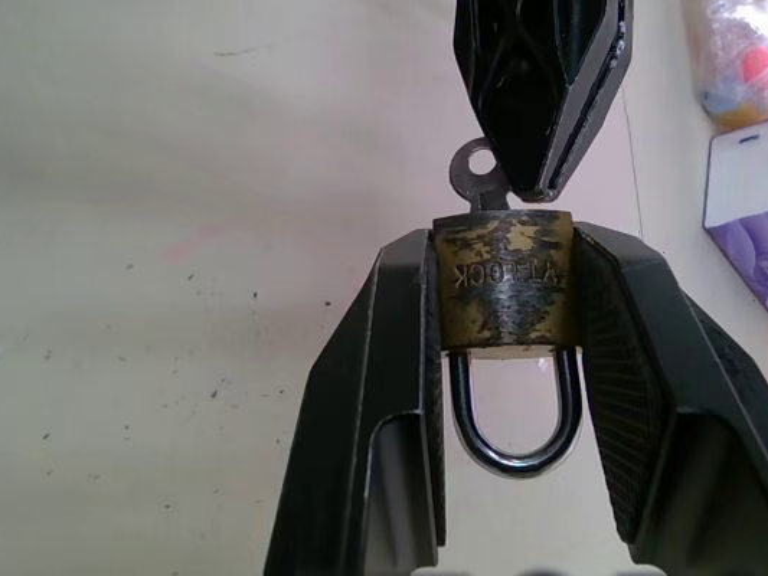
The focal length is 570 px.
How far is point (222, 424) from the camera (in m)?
0.15
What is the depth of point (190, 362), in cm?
14.4
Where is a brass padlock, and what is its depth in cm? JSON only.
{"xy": [507, 287], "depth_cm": 8.9}
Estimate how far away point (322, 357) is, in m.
0.07
